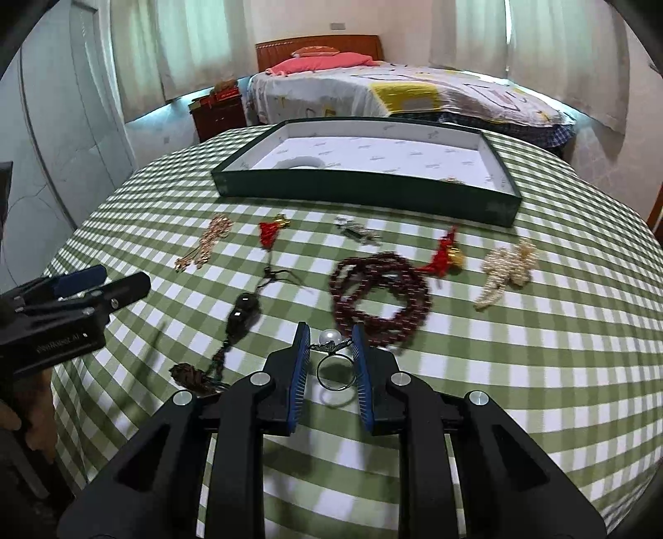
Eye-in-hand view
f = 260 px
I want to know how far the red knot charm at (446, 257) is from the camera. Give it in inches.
6.6 in

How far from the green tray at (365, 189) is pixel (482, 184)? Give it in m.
0.150 m

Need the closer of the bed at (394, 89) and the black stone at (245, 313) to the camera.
the black stone

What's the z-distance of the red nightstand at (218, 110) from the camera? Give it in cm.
168.5 cm

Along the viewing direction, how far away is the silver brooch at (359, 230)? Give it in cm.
20.3 cm

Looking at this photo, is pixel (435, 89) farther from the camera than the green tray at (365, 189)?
yes

